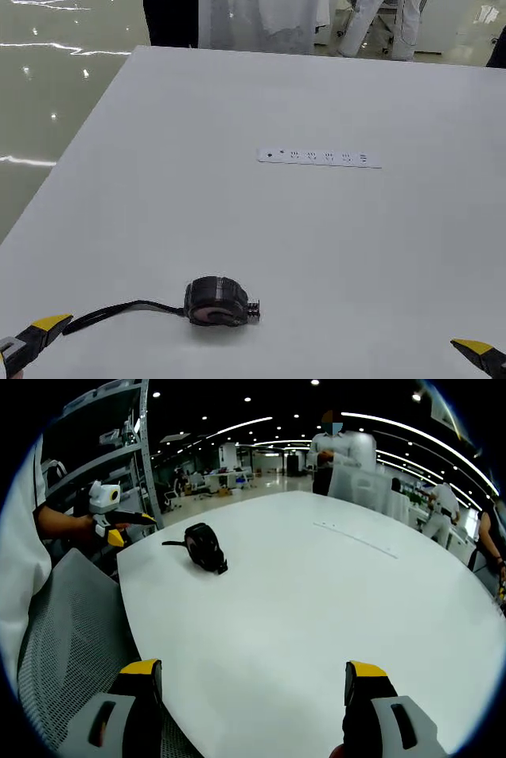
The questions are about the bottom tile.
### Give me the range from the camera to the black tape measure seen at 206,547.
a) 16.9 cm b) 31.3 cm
b) 31.3 cm

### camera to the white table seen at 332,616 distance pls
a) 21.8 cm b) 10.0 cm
a) 21.8 cm

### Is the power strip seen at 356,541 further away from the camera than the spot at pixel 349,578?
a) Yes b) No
a) Yes

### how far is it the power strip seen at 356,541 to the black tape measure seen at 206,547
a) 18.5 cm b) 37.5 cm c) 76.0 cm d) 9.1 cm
b) 37.5 cm

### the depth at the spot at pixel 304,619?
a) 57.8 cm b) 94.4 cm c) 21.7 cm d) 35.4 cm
c) 21.7 cm

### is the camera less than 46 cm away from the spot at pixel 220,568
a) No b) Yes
b) Yes

